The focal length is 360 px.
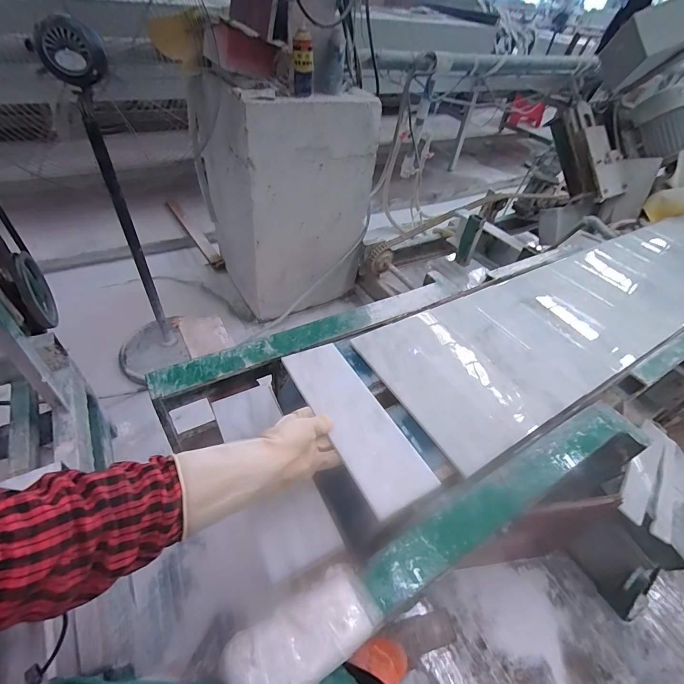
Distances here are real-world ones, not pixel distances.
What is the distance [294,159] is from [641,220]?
1.190 m

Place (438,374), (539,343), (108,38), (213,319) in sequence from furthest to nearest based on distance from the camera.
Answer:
(108,38), (213,319), (539,343), (438,374)

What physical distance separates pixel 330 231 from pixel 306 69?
0.579 m

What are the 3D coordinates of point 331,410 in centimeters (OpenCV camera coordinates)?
(-1.6, 10.9, 57.0)

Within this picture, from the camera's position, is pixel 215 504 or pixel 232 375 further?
pixel 232 375

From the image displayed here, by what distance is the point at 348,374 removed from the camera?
0.607m

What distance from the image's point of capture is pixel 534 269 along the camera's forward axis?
3.022ft

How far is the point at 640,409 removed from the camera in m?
1.029

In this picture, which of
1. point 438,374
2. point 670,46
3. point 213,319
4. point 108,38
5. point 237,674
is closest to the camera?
point 237,674

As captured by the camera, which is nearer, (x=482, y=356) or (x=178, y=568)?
(x=482, y=356)

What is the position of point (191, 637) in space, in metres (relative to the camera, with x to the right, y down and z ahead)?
(-0.389, 0.764, 0.930)

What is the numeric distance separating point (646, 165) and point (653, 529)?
1.168 metres

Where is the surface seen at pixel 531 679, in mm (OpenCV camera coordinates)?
(487, 867, 922)

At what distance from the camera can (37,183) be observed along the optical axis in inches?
76.40

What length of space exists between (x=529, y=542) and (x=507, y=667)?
0.311 m

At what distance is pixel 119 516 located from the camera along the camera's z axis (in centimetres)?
31.7

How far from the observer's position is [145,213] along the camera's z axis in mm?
2051

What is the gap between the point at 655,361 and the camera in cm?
71.3

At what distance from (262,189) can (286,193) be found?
97 mm

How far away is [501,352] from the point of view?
68.9 cm

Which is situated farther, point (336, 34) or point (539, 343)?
point (336, 34)

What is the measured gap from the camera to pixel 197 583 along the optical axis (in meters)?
1.007

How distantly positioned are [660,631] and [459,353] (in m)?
1.106
